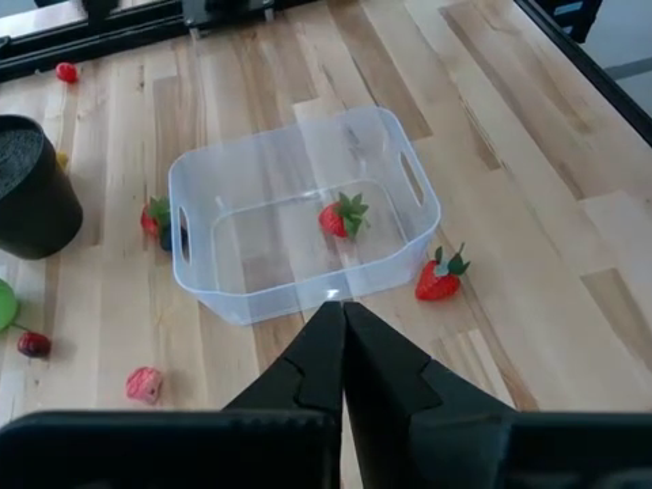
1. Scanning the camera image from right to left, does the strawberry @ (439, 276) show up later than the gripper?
no
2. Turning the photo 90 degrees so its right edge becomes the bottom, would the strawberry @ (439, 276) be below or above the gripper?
below
